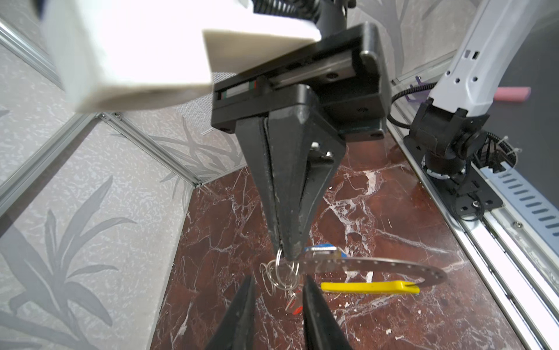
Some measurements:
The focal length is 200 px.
[request] So how far away from us is the surface at (111,219) in this picture?
[reply] 54 cm
[request] Of the two, the surface at (325,137) and the surface at (455,147), which is closest to the camera?
[reply] the surface at (325,137)
[request] How far apart are the surface at (263,174) and the surface at (325,137) in real space, point to point?
[reply] 4 cm
[request] Range to the surface at (466,232)?
[reply] 33 cm
